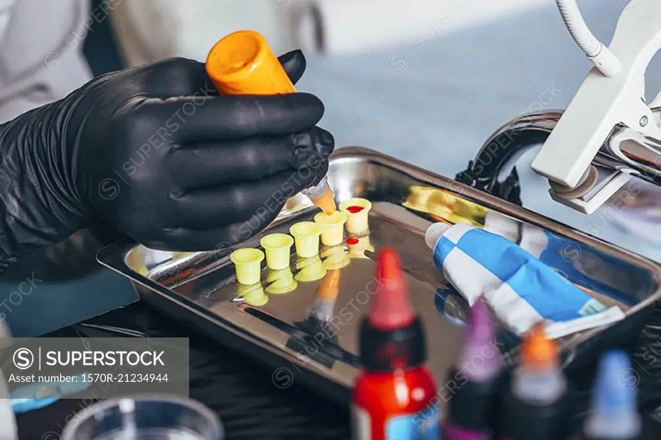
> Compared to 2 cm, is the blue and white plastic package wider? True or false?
True.
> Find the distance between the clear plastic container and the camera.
57.2 cm.
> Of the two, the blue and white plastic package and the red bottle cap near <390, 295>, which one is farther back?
The blue and white plastic package.
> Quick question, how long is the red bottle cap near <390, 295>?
3.5 cm.
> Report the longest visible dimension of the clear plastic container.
6.9 cm.
